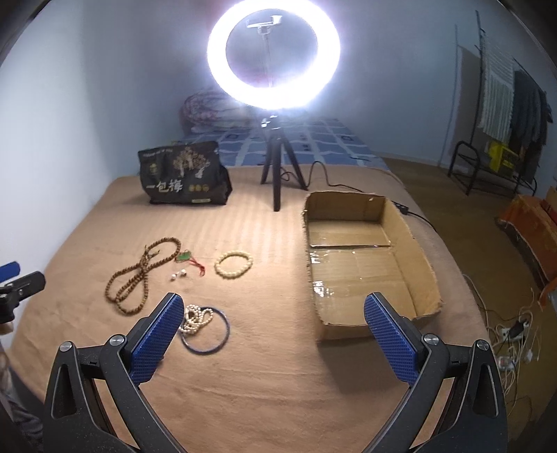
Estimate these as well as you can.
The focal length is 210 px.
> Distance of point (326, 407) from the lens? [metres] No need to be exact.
0.18
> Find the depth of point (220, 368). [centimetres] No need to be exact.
22
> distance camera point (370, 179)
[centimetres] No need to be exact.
58
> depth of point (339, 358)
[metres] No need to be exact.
0.22
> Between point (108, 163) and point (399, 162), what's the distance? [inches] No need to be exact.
79
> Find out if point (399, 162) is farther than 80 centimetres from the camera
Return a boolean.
true
